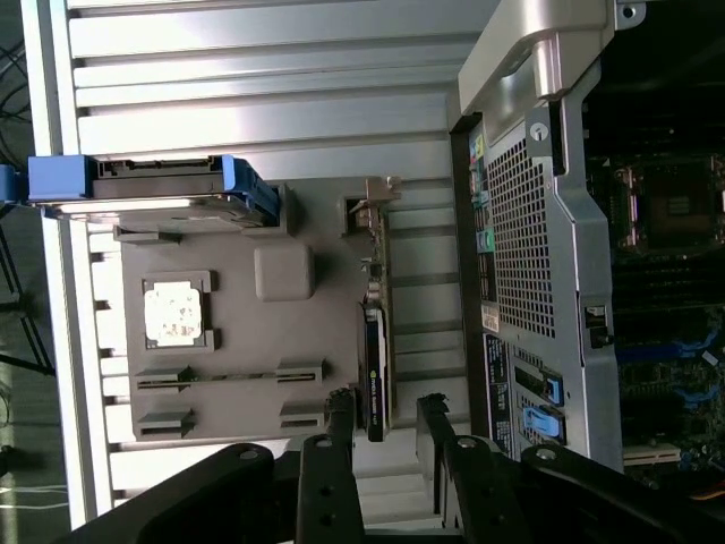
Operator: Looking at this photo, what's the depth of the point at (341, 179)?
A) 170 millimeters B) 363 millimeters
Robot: B) 363 millimeters
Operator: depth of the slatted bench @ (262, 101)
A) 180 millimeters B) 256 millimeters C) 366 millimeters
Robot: C) 366 millimeters
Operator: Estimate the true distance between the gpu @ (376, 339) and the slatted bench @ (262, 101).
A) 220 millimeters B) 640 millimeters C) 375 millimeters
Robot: A) 220 millimeters
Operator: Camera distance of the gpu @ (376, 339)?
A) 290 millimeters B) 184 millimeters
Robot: A) 290 millimeters
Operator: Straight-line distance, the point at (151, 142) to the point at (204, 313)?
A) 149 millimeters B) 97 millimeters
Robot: A) 149 millimeters
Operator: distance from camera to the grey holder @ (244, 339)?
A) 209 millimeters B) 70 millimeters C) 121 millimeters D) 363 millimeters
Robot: D) 363 millimeters
